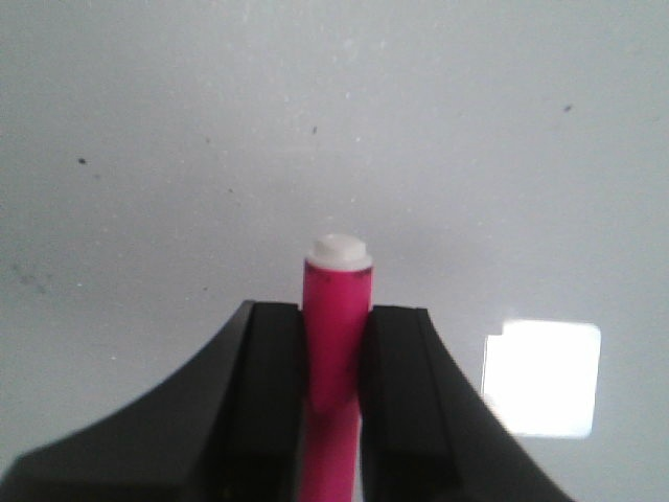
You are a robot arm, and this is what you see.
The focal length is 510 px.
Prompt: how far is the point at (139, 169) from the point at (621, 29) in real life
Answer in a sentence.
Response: The vector from the point at (621, 29) to the point at (139, 169) has a length of 14.0 centimeters.

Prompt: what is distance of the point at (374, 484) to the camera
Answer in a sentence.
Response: The distance from the camera to the point at (374, 484) is 7.9 centimeters.

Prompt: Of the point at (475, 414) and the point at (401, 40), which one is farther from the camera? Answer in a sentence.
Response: Seen from the camera, of the point at (401, 40) and the point at (475, 414) the further one is the point at (401, 40).

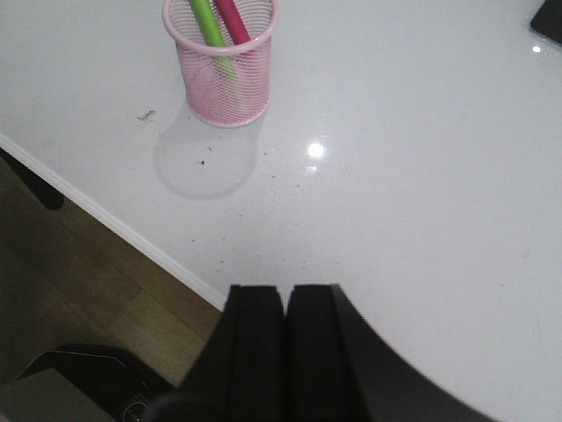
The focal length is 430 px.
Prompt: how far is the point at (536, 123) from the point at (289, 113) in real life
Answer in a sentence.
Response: The vector from the point at (289, 113) to the point at (536, 123) has a length of 24.1 centimeters.

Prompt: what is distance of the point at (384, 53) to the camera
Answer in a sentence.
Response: The distance from the camera to the point at (384, 53) is 45.8 centimeters.

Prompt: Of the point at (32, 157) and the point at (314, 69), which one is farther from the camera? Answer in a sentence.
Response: Seen from the camera, of the point at (314, 69) and the point at (32, 157) the further one is the point at (314, 69).

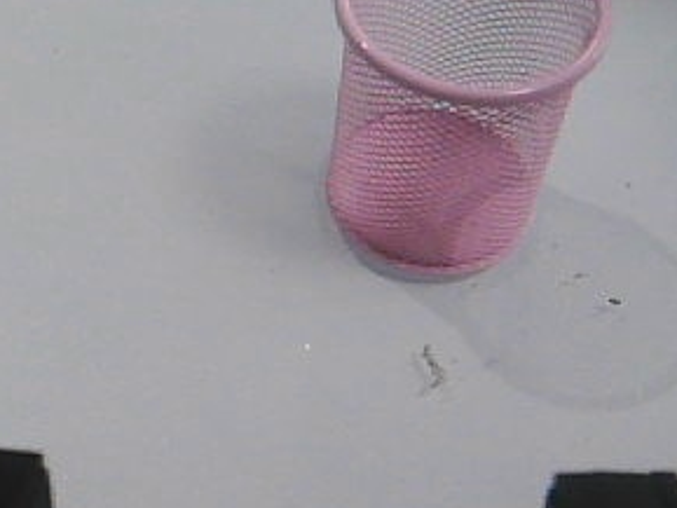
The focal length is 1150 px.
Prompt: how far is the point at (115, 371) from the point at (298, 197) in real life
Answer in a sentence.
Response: The vector from the point at (298, 197) to the point at (115, 371) has a length of 10.1 centimeters.

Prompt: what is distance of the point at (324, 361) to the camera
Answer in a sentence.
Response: The distance from the camera to the point at (324, 361) is 40.1 centimeters.

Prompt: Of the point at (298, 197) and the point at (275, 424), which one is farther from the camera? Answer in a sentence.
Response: Seen from the camera, of the point at (275, 424) and the point at (298, 197) the further one is the point at (298, 197).

